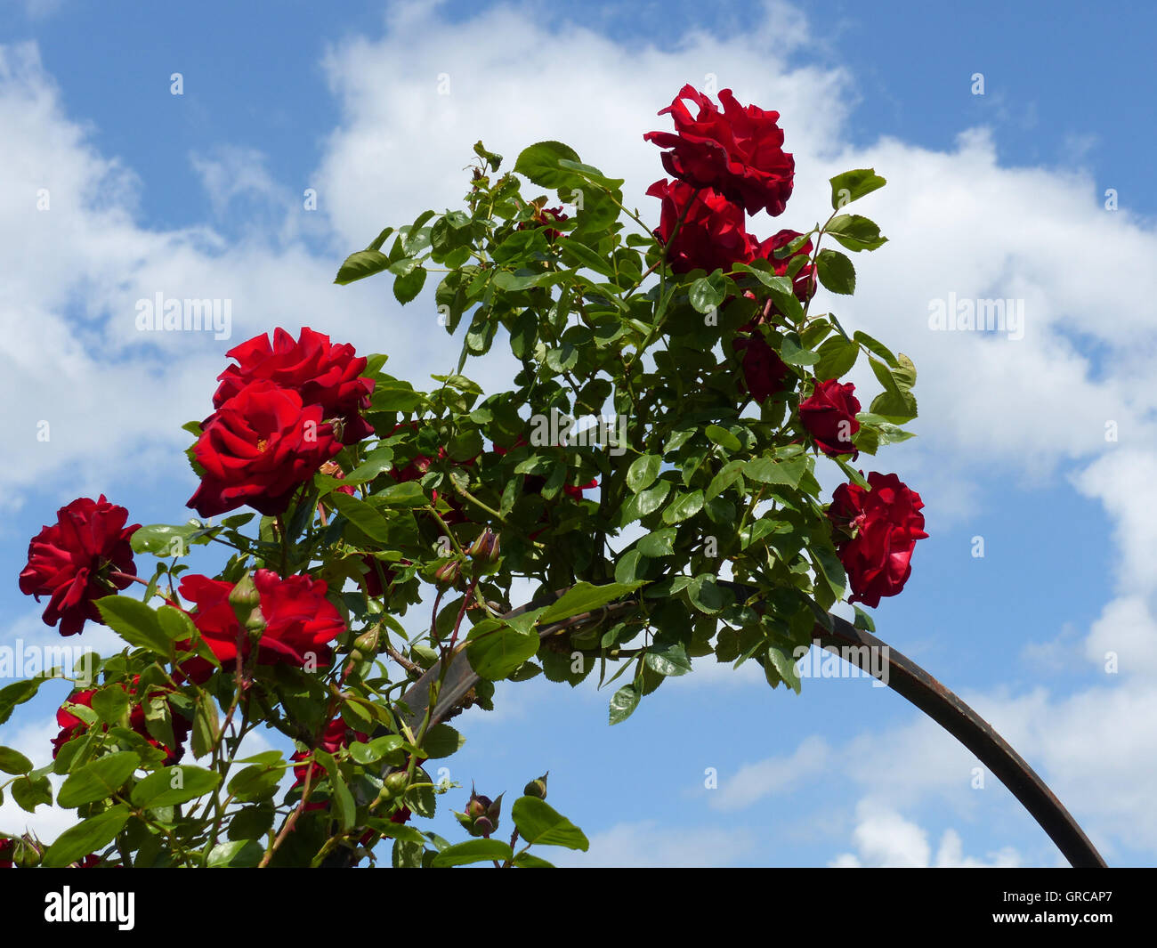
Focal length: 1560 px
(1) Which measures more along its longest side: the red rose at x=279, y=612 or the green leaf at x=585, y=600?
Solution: In the comparison of the red rose at x=279, y=612 and the green leaf at x=585, y=600, the larger is the red rose.
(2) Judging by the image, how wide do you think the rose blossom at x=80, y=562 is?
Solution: A gripper closing on the rose blossom at x=80, y=562 needs an opening of about 7.5 centimetres.
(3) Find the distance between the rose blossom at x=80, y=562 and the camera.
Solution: The rose blossom at x=80, y=562 has a depth from the camera of 111.1 centimetres.
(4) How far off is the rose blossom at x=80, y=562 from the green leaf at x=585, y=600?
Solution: The distance from the green leaf at x=585, y=600 to the rose blossom at x=80, y=562 is 39.4 centimetres.
